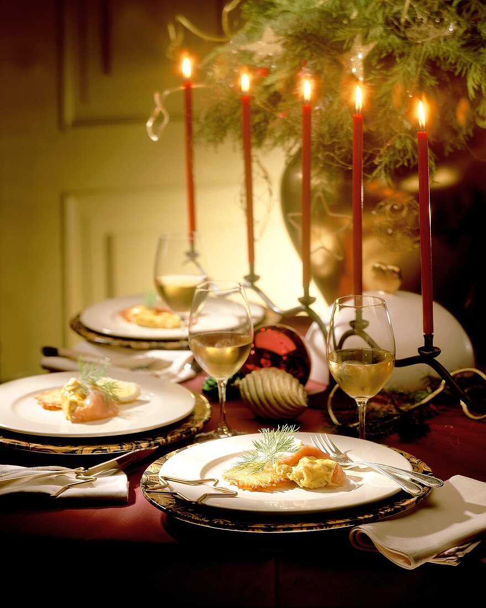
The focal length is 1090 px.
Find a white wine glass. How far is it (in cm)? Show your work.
Location: (220, 339)
Edge pixels: (220, 281), (220, 438)
Apparent span = 438 - 281 = 157 px
Actual span ≈ 20.1 cm
Depth = focal length * actual span / apparent span = 1090 * 20.1 / 157 = 139.5 cm
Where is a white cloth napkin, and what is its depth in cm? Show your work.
Location: (167, 373)
Edge pixels: (42, 357), (189, 363)
Apparent span = sqrt((189 - 42)^2 + (363 - 357)^2) = 147 px
Actual span ≈ 23.1 cm
Depth = focal length * actual span / apparent span = 1090 * 23.1 / 147 = 171.3 cm
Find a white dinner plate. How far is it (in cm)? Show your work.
Location: (281, 498)
Edge pixels: (158, 474), (411, 468)
Apparent span = sqrt((411 - 158)^2 + (474 - 468)^2) = 253 px
Actual span ≈ 27.2 cm
Depth = focal length * actual span / apparent span = 1090 * 27.2 / 253 = 117.2 cm
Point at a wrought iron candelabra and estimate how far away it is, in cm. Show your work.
Location: (359, 329)
Edge pixels: (246, 281), (475, 403)
Apparent span = sqrt((475 - 246)^2 + (403 - 281)^2) = 259 px
Actual span ≈ 32.0 cm
Depth = focal length * actual span / apparent span = 1090 * 32.0 / 259 = 134.7 cm
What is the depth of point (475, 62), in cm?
147.8
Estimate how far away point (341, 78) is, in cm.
163.0
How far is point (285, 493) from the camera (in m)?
1.153
